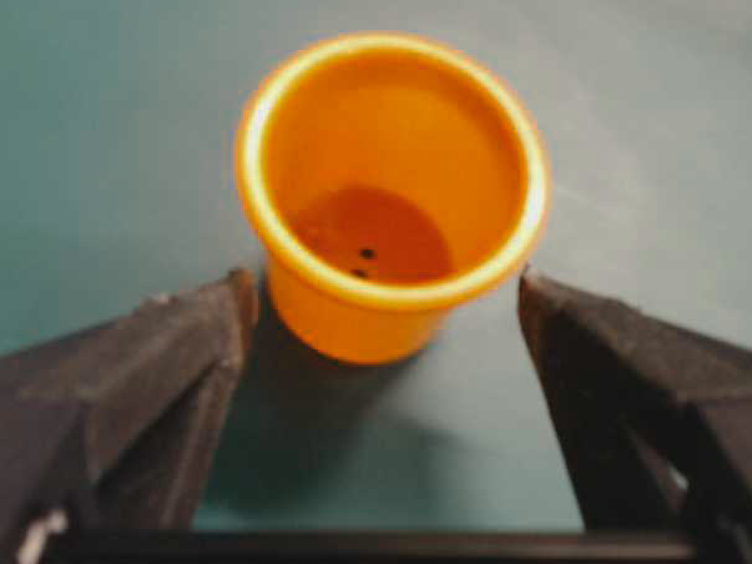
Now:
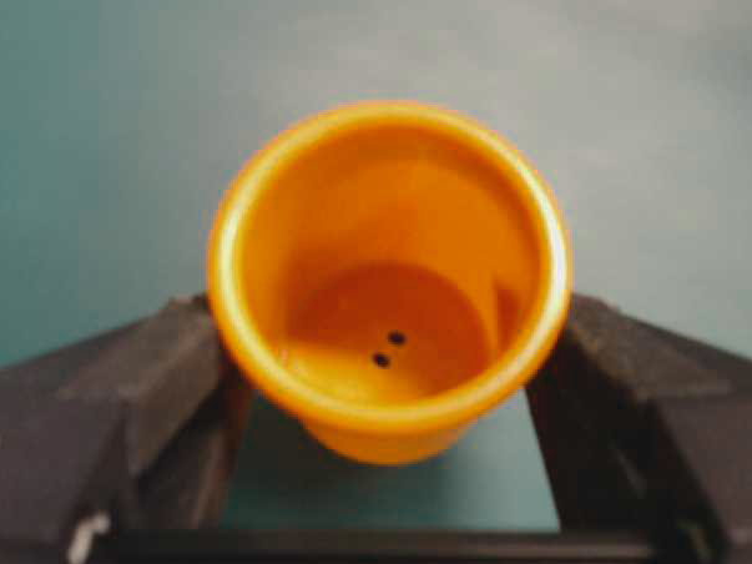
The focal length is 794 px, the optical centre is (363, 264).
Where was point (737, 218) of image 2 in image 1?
out of view
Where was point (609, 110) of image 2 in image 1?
[680, 91]
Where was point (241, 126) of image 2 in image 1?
hidden
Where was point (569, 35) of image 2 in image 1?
[643, 26]
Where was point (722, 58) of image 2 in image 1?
out of view
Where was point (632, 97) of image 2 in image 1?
[700, 82]
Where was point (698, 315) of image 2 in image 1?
out of view
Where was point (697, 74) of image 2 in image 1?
out of view
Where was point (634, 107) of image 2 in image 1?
[702, 90]
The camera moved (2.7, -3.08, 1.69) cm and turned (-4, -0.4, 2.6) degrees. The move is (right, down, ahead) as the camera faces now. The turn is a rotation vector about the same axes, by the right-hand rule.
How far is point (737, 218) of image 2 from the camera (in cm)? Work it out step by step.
Same point in image 1: out of view, so can't triangulate
Estimated depth ≈ 20.8 cm
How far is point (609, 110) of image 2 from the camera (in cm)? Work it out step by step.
Same point in image 1: (680, 91)
Lens distortion: small
Corrected for the turn = (680, 91) rotated by (4, 0.4, -2.6) degrees = (683, 17)
Shift in y = 17 - 110 = -93 px
Pixels from centre = 17 - 264 = -247 px
Depth = (focal length * move down - pixels from centre * move ahead) / shift = (794 * (-3.08) - (-247) * 1.69) / (-93) = (-2445.52 - (-417.43)) / (-93) = -2028.09 / (-93) = 21.8 cm
